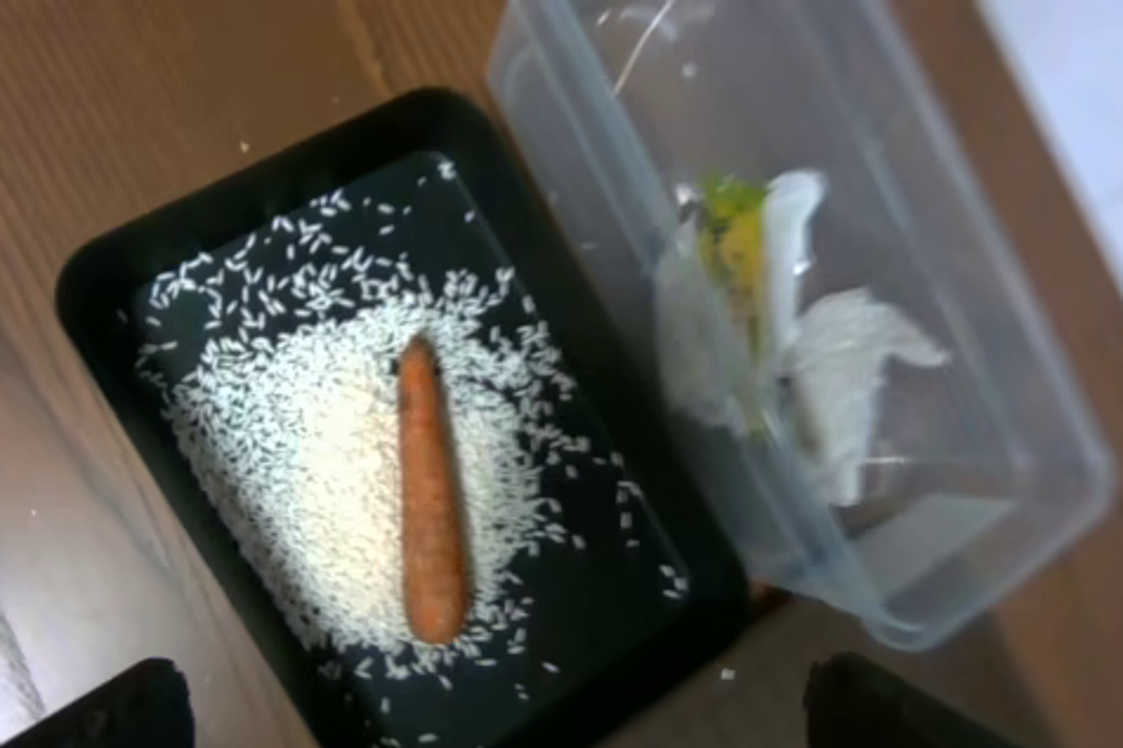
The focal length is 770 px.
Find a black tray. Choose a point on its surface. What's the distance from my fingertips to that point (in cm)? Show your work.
Where the fingertips would meet: at (486, 697), depth ≈ 9.5 cm
Black tray: at (626, 635), depth ≈ 36.1 cm
Forward = object depth - fingertip depth = 36.1 - 9.5 = 26.6 cm
Right of the fingertips ≈ 6.3 cm
Down from the fingertips ≈ 6.5 cm
Total distance = √(forward² + right² + down²) = √(26.6² + 6.3² + 6.5²) = 28.1 cm
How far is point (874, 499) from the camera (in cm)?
39.7
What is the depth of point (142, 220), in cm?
29.5
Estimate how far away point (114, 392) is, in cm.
29.7
